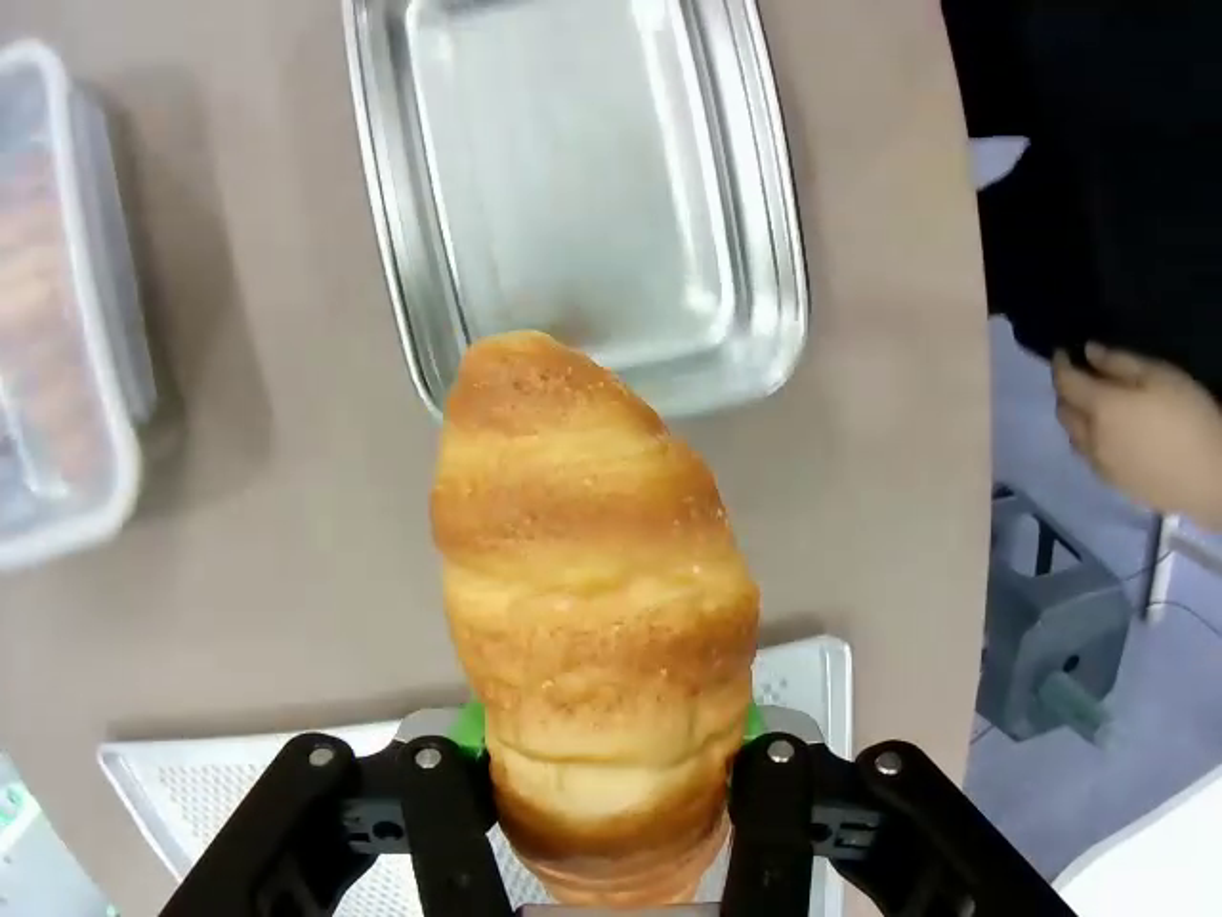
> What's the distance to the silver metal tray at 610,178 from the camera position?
about 25 centimetres
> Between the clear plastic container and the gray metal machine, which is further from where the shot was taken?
the gray metal machine
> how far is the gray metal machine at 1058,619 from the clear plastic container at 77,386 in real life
about 116 centimetres
